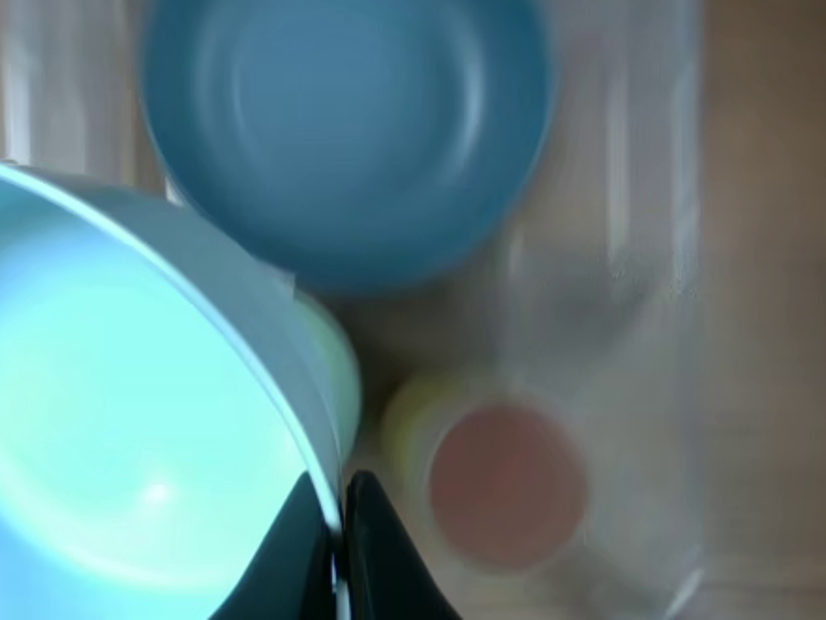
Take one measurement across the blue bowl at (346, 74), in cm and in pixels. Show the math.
Physical span ≈ 20.7 cm
Opposite edges: (149, 119), (549, 119)
Span in pixels = 549 - 149 = 400 px
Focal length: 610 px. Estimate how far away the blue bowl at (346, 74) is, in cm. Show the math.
Distance from the camera = focal length * physical span / span in pixels = 610 * 20.7 / 400 = 31.6 cm
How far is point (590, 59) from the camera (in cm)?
39.5
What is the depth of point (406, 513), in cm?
37.5
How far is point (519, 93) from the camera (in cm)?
33.0
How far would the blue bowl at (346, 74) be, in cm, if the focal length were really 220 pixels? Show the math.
Distance from the camera = focal length * physical span / span in pixels = 220 * 20.7 / 400 = 11.4 cm
